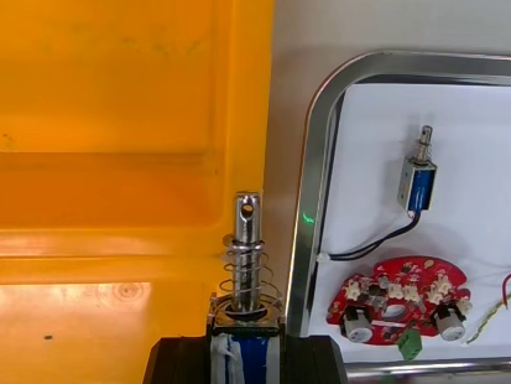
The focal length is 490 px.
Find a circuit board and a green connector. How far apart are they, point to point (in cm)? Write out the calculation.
Circuit board: at (395, 297), depth ≈ 30.8 cm
Green connector: at (411, 344), depth ≈ 33.0 cm
Difference in the image plane ≈ 4.4 cm
Depth difference = 33.0 - 30.8 = 2.2 cm
Distance = sqrt(difference in the image plane^2 + depth difference^2) = sqrt(4.4^2 + 2.2^2) = 4.9 cm
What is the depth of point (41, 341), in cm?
31.1
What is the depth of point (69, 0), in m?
0.24
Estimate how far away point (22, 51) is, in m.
0.24
